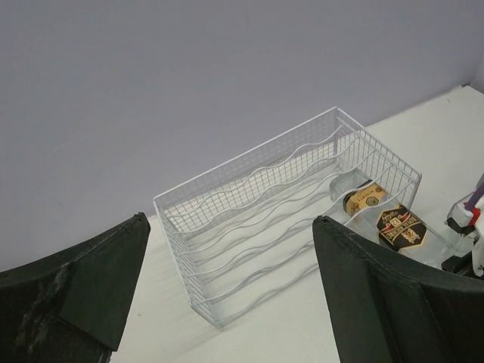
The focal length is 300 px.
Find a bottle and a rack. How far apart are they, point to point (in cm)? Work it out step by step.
Bottle: pixel (390, 224), depth ≈ 44.0 cm
Rack: pixel (236, 222), depth ≈ 60.5 cm
Gap in the image plane ≈ 23.5 cm
Depth gap = 60.5 − 44.0 = 16.5 cm
Total distance = √(gap in the image plane² + depth gap²) = √(23.5² + 16.5²) = 28.7 cm
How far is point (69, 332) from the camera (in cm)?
8.2
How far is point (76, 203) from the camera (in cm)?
57.9
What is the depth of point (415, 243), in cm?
41.4
